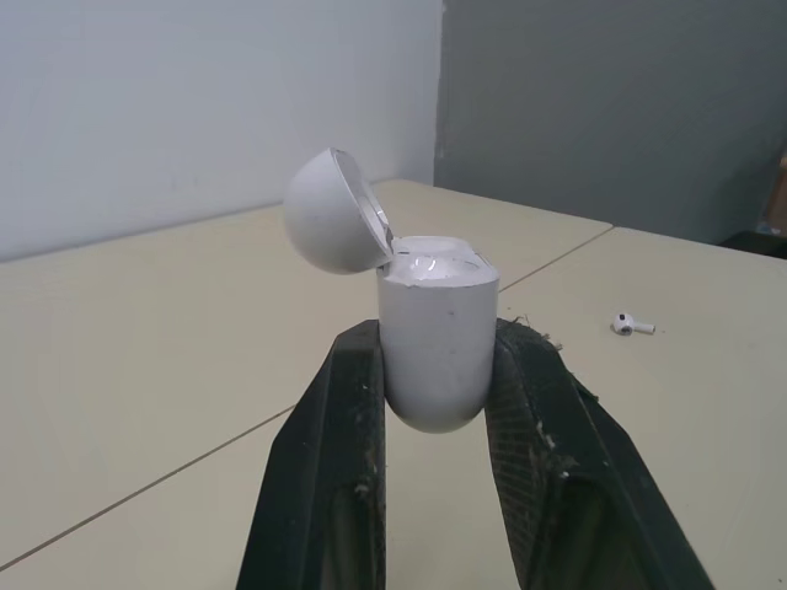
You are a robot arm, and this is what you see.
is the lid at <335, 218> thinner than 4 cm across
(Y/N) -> Y.
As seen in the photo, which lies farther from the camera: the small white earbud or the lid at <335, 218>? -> The small white earbud is more distant.
